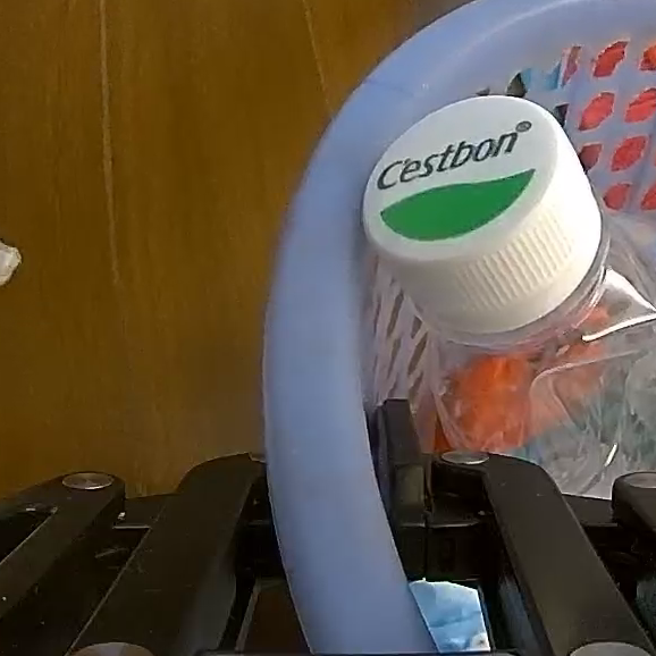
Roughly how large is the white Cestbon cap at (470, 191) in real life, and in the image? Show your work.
Actual size ≈ 3.3 cm
Opposite edges: (421, 121), (553, 310)
Apparent size = √((553 − 421)² + (310 − 121)²) = 231 px
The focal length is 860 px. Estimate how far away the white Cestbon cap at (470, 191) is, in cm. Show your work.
Distance = focal length × actual size / apparent size = 860 × 3.3 / 231 = 12.3 cm
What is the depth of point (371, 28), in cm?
52.8
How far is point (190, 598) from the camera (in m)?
0.068
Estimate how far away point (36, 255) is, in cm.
23.7
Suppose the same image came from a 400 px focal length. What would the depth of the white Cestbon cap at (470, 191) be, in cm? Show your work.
Distance = focal length × actual size / apparent size = 400 × 3.3 / 231 = 5.7 cm
